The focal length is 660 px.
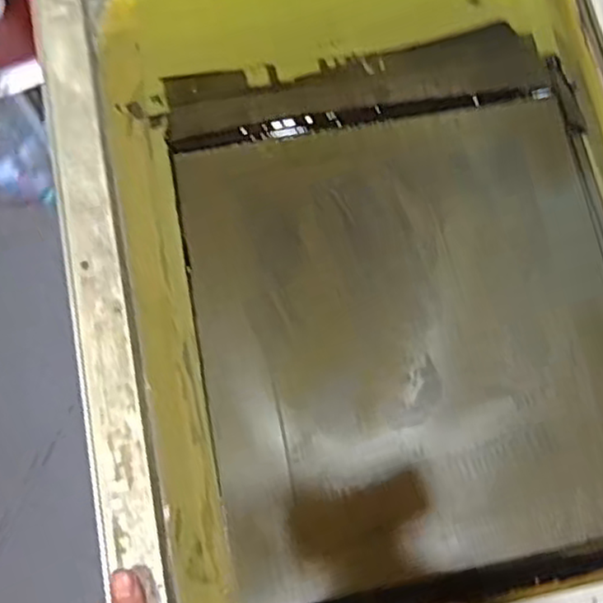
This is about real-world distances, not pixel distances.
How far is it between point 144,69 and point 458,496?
0.459 meters

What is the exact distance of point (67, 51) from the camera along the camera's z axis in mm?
612

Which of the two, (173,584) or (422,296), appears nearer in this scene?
(173,584)

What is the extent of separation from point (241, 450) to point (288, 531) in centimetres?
7.2

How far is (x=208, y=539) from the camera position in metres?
0.493

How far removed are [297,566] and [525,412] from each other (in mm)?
213

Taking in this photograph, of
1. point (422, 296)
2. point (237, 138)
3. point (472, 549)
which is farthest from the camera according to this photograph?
point (237, 138)

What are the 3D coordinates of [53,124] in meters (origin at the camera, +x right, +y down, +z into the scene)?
(-0.200, -0.143, 0.595)

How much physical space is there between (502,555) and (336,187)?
1.087 ft

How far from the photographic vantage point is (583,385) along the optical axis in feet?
1.656

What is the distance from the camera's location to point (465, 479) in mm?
494

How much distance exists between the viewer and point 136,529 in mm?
476

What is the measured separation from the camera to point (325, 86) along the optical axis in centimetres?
61.5

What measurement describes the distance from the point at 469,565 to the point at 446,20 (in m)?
0.494

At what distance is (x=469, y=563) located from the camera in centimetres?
47.3

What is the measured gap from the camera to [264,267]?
561 mm

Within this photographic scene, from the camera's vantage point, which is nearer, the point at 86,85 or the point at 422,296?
the point at 422,296

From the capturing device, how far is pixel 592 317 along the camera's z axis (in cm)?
52.7

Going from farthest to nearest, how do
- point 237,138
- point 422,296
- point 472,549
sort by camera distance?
point 237,138, point 422,296, point 472,549

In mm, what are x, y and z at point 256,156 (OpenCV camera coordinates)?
(-36, -124, 594)

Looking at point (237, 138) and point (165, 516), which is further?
point (237, 138)

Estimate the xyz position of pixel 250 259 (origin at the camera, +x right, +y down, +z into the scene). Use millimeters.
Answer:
(-40, -33, 564)

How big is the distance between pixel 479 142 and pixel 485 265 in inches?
4.70
